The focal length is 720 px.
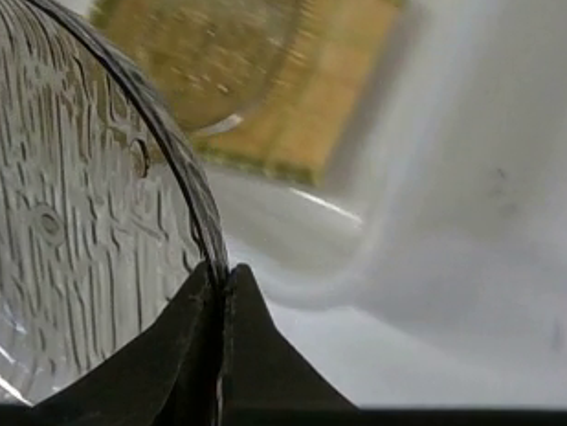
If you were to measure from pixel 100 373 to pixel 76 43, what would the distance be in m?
0.085

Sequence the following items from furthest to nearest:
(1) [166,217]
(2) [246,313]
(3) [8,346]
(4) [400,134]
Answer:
(4) [400,134], (3) [8,346], (1) [166,217], (2) [246,313]

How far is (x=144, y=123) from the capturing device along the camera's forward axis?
0.481ft

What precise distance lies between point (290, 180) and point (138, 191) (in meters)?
0.284

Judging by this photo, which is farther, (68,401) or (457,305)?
(457,305)

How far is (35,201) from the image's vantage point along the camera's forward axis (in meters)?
0.164

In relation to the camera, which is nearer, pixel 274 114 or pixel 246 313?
pixel 246 313

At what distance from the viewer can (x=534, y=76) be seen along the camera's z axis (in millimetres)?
424

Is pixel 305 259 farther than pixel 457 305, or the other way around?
pixel 305 259

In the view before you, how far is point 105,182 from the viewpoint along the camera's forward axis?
155 millimetres

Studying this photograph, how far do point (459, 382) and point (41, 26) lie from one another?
13.27 inches

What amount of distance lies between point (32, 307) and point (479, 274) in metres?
0.303

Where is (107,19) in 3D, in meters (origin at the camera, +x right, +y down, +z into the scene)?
(-0.125, -0.137, 0.499)

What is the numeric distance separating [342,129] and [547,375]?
179 mm

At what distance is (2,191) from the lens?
167mm

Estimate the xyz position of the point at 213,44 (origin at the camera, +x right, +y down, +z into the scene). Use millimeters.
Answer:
(-47, -113, 479)

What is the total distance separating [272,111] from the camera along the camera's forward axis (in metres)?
0.449

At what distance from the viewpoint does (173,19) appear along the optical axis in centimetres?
49.6

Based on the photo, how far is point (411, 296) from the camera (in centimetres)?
43.4

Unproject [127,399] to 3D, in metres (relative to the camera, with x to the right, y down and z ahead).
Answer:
(-0.017, 0.020, 0.079)

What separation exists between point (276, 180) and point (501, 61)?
15.7 centimetres

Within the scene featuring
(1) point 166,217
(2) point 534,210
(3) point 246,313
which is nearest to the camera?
(3) point 246,313

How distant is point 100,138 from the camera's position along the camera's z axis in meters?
0.152
